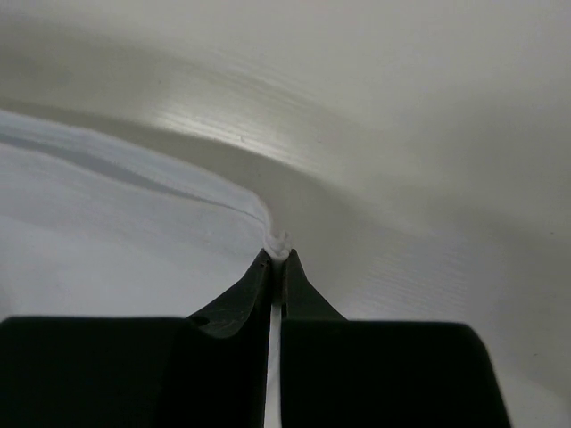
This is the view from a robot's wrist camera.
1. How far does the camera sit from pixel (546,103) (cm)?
~18.9 centimetres.
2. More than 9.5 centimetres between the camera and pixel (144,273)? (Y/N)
Y.
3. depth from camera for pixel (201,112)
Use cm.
~21.6 centimetres.
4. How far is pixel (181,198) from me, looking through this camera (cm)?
~21.1 centimetres.
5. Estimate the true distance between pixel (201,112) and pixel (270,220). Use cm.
~7.9 centimetres.
